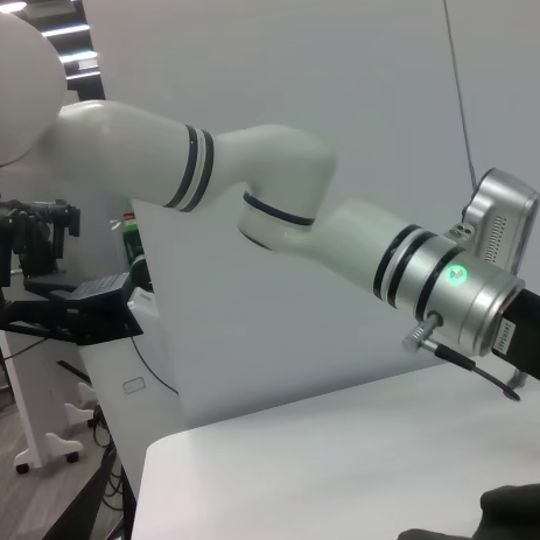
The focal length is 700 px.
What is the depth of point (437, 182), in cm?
83.1
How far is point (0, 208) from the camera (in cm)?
148.5
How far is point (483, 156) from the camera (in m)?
0.836
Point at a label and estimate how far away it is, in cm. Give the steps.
Pixel: (505, 330)
Endpoints: (499, 351), (509, 321)
Apparent size = √((509 − 499)² + (351 − 321)²) = 32 px
Real size ≈ 2.2 cm
Distance = focal length × real size / apparent size = 700 × 2.2 / 32 = 48.1 cm
